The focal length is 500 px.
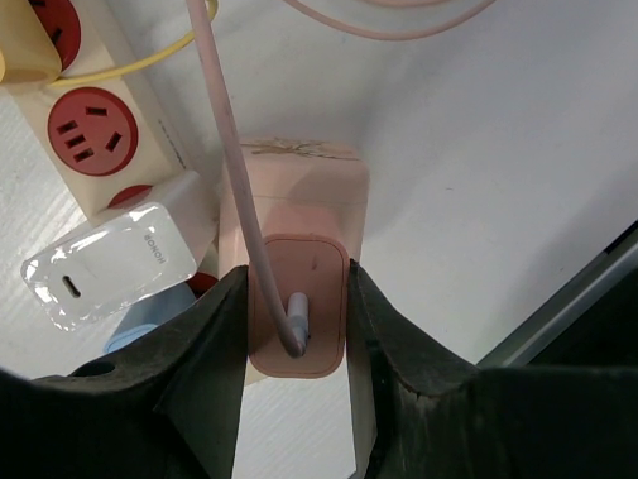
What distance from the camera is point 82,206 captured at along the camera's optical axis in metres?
0.215

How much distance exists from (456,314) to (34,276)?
0.666ft

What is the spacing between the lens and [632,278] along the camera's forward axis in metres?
0.259

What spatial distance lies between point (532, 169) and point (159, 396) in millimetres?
226

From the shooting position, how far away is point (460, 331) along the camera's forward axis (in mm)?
276

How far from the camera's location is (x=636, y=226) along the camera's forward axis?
10.31 inches

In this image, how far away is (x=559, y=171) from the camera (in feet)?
0.814

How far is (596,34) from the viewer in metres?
0.227

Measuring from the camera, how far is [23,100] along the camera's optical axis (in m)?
0.199

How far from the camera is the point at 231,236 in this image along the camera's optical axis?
0.184 metres

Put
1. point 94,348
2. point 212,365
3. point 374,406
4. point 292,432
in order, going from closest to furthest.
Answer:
point 374,406, point 212,365, point 94,348, point 292,432

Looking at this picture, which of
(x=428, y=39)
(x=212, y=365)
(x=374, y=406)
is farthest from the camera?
(x=428, y=39)

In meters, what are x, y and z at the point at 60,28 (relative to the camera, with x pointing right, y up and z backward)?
(-0.102, 0.083, -0.189)

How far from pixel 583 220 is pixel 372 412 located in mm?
217

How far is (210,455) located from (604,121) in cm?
23.6

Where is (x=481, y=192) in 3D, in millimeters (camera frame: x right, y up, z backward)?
(82, 24, -250)

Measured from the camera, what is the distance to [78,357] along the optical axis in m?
0.272

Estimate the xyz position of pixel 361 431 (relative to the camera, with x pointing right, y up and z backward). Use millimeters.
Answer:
(9, -42, -111)

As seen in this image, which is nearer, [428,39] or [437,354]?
[437,354]

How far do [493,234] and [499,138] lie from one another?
0.050m

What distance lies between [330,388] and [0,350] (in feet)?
0.597

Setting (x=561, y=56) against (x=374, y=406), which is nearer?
(x=374, y=406)
